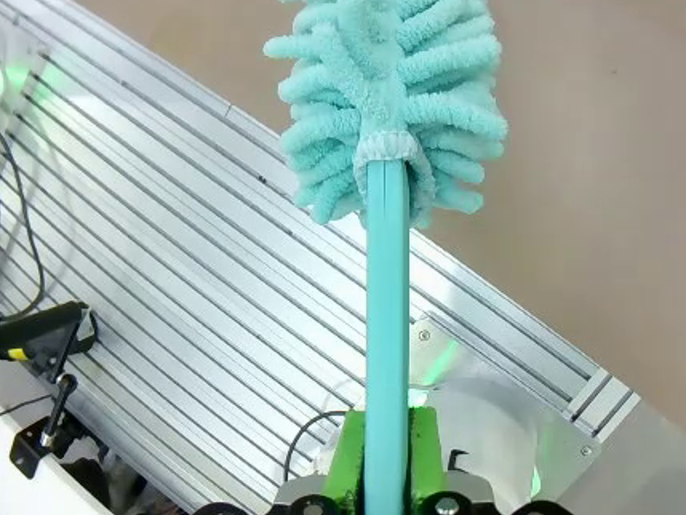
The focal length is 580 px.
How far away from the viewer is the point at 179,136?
2.013ft

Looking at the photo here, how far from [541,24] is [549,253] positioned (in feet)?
0.543

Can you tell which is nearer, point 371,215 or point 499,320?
point 371,215

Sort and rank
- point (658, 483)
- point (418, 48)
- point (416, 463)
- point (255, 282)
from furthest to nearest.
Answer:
point (658, 483) → point (255, 282) → point (418, 48) → point (416, 463)

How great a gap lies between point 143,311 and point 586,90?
0.534 m

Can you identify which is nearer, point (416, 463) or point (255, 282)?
point (416, 463)

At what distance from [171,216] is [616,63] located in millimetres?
479

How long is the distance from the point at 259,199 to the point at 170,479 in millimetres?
388

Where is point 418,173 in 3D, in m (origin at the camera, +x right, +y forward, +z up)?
(0.018, 0.140, 0.021)

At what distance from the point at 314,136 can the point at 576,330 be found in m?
0.324

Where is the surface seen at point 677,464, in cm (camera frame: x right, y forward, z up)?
(82.9, 120.0, -51.0)

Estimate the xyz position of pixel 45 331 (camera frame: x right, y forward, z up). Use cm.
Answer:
(-29.1, 50.9, -7.1)

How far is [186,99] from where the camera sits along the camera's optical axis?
0.605 meters

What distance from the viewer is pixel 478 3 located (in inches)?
5.58

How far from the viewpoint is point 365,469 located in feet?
0.392

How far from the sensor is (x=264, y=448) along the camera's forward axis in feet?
2.123

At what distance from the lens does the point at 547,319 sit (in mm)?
404

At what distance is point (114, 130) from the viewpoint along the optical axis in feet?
2.078

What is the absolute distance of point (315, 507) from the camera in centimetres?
10.3

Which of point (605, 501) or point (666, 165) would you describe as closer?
point (666, 165)

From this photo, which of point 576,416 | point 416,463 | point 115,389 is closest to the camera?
point 416,463

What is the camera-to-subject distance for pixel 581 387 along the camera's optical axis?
1.765 ft

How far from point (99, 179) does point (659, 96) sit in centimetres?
59.3
